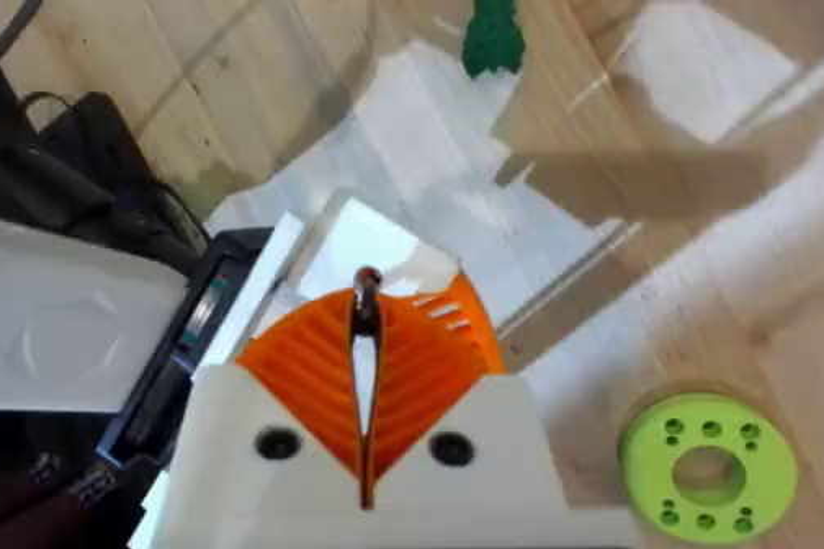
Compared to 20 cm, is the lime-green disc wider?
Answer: no
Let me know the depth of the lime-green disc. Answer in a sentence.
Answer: The camera is 34 cm from the lime-green disc.
